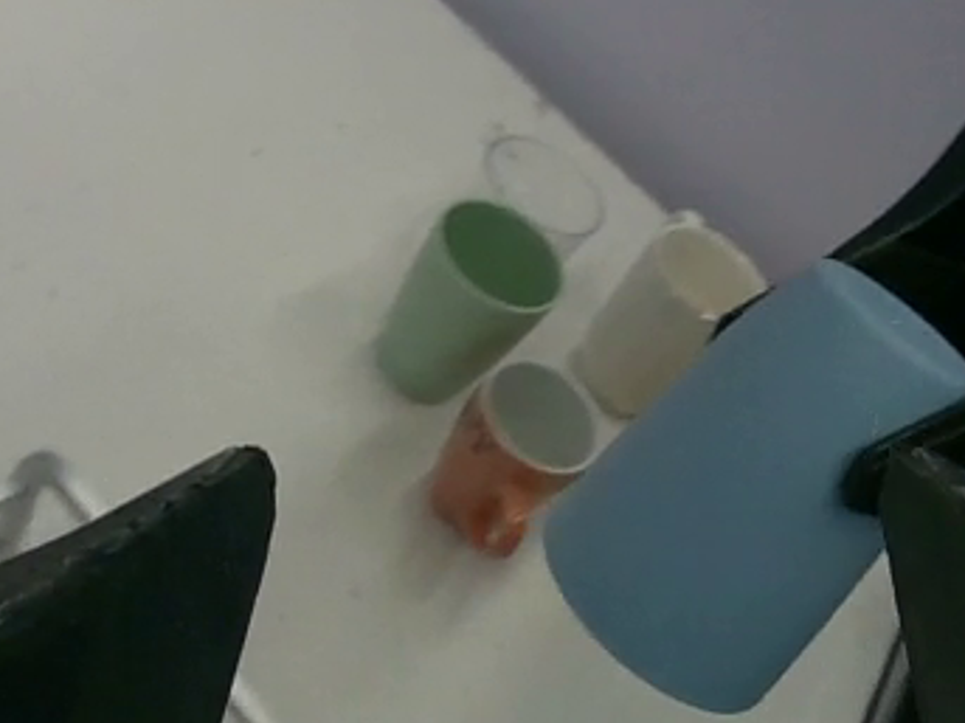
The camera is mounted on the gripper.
**Question:** From the camera's view, is it false that the pale green cup at x=448, y=330 is to the right of the gripper?
**Answer:** yes

**Question:** Suppose an object were set at the exact midpoint of the blue cup at x=704, y=549 and the pale green cup at x=448, y=330. Would it show up right of the blue cup at x=704, y=549 in the image?
**Answer:** no

**Question:** Were the blue cup at x=704, y=549 exchanged with an item placed at the very middle of the picture, in which direction, left or right, would the item be carried?
**Answer:** right

**Question:** If a depth image from this camera shows near things brighter, would the blue cup at x=704, y=549 appear brighter than the pale green cup at x=448, y=330?
**Answer:** yes

